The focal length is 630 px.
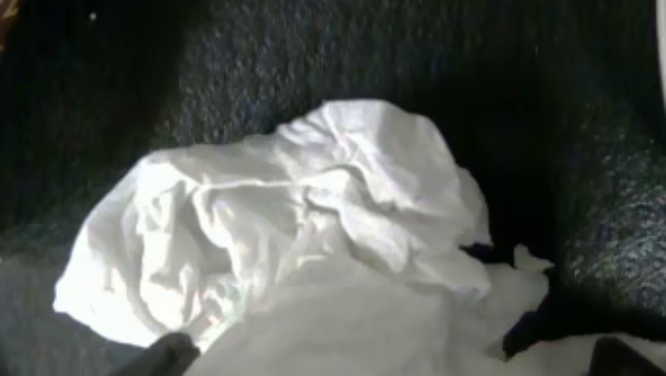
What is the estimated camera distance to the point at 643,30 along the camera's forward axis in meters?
0.091

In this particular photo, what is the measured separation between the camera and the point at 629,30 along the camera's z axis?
0.301 ft

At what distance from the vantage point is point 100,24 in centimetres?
11.3

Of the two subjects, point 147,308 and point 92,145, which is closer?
point 147,308

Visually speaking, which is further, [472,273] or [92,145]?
[92,145]

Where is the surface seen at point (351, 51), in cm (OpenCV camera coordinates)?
(0.3, -2.3, 10.4)

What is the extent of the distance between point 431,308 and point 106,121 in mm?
71

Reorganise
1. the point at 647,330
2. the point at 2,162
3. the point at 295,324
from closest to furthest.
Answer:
the point at 295,324, the point at 647,330, the point at 2,162

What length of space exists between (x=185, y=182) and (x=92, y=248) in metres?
0.018

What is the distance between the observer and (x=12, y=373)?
144mm

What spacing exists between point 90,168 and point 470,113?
72 mm

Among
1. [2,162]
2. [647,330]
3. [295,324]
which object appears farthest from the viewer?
[2,162]

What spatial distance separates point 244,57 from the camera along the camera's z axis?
109 millimetres

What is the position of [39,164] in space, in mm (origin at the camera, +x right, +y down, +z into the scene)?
(-56, -5, 126)

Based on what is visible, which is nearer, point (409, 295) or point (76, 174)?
point (409, 295)

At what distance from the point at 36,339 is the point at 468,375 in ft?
0.317

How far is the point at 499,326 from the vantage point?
9.4 cm

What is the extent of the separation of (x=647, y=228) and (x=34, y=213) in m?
0.114

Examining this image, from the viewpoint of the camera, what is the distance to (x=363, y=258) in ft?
0.283

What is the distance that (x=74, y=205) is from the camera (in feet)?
0.415

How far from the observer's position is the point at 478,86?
0.100m

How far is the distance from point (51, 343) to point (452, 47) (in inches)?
4.03

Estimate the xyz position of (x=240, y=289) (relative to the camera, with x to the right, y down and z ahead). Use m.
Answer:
(-0.013, 0.014, 0.092)
